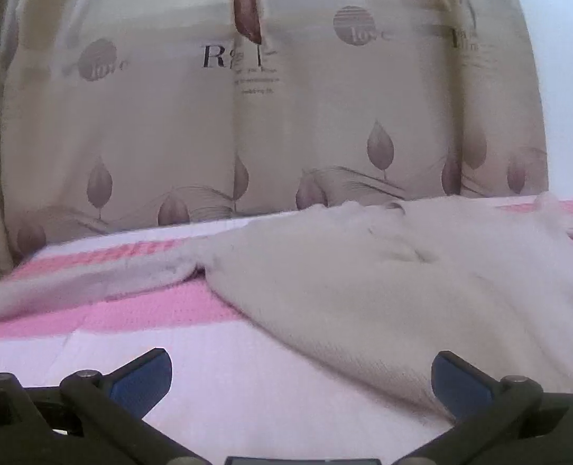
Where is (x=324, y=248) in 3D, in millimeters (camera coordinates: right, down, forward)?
(39, 16, 399)

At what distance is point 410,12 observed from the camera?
2.048 ft

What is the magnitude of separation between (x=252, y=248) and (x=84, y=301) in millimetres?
191

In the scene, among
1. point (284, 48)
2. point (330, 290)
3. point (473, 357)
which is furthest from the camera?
point (284, 48)

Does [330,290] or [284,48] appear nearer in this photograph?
[330,290]

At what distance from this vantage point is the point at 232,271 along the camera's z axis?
1.241 feet

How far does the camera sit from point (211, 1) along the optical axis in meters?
0.59

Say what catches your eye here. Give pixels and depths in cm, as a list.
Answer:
- bed (229, 382): 24.5 cm

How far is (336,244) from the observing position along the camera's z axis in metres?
0.40

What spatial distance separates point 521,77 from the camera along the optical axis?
658 mm

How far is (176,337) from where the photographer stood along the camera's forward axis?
11.93 inches

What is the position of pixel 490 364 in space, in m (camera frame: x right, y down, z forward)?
(0.131, 0.084, 0.219)

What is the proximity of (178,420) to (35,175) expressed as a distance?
0.58 metres

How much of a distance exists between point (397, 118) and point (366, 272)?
43.8 cm

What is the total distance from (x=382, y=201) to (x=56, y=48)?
666 millimetres

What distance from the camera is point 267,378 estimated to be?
247 millimetres

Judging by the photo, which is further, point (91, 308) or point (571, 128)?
point (571, 128)

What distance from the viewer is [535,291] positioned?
27.1cm
